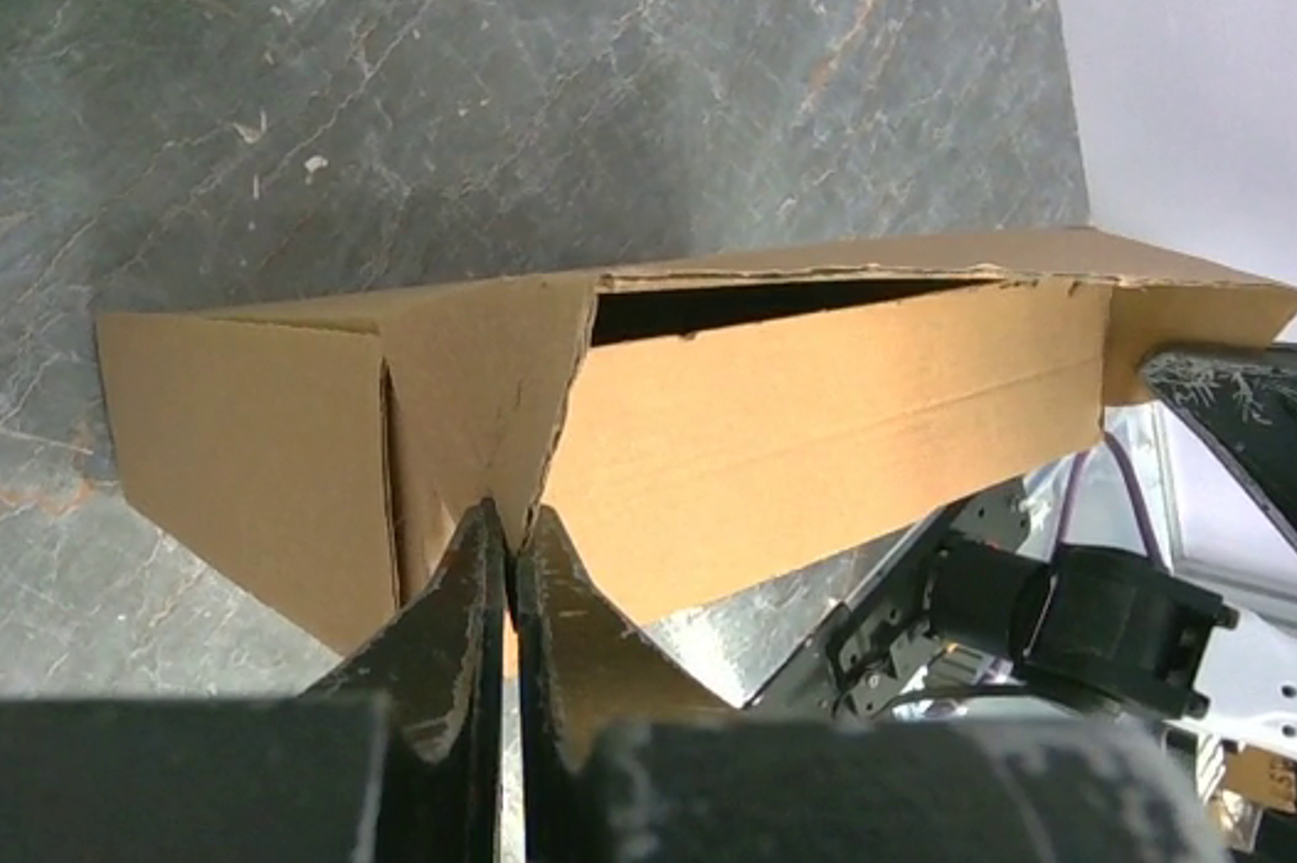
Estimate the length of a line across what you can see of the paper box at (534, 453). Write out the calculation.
True size ≈ 31.8 cm
Edges: (126, 493), (1139, 394)
Apparent size = √((1139 − 126)² + (493 − 394)²) = 1018 px
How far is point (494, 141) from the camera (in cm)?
38.0
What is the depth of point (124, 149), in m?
0.303
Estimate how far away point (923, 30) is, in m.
0.529
